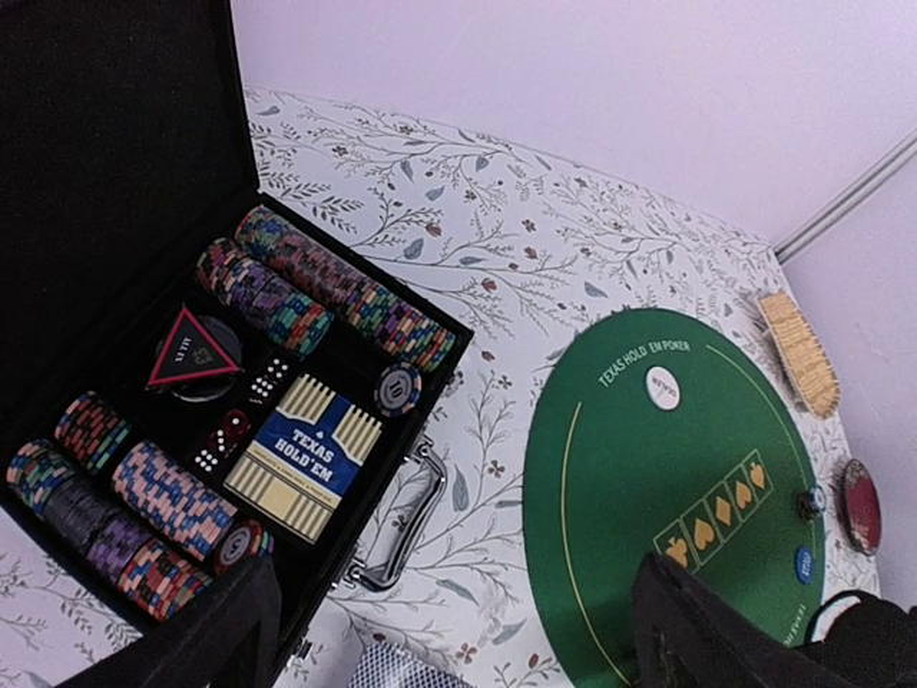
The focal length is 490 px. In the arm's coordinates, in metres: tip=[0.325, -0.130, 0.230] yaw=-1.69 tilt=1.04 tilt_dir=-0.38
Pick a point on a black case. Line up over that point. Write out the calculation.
Black case: at (129, 171)
Where the gripper would land: (319, 587)
Error right in the picture ≈ -0.163 m
Error up in the picture ≈ 0.206 m
Picture right, in the arm's axes = (cos(yaw), sin(yaw)) = (cos(-1.69), sin(-1.69)) = (-0.119, -0.993)
Picture up, in the arm's axes = (-sin(yaw), cos(yaw)) = (0.993, -0.119)
Move = error right · picture right + error up · picture up = -0.163 · (-0.119, -0.993) + 0.206 · (0.993, -0.119) = (0.224, 0.137) m
New position = tip + move = (0.325, -0.130) + (0.224, 0.137) = (0.549, 0.007) m
Length of the move = √(0.224² + 0.137²) = 0.263 m
Lined up before the move (within 0.02 m)? 0.263 ≥ 0.02, so no
